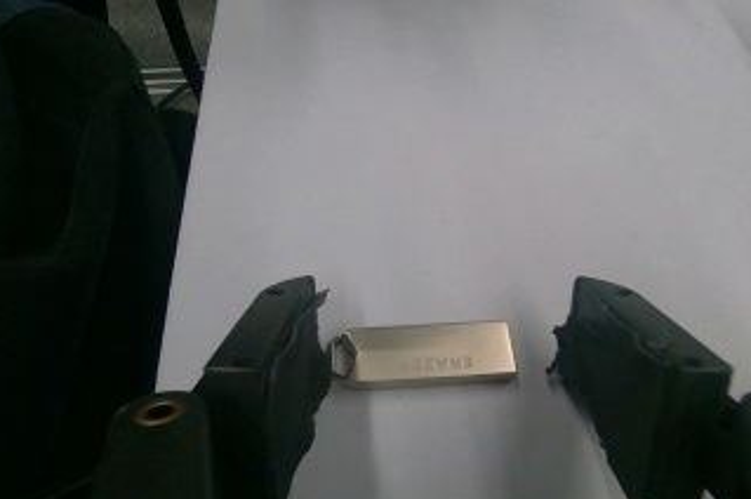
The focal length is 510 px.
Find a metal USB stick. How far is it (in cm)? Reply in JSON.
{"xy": [429, 354], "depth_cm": 10.8}
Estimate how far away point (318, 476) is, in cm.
9.6
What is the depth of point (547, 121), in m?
0.147
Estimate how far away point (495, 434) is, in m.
0.101
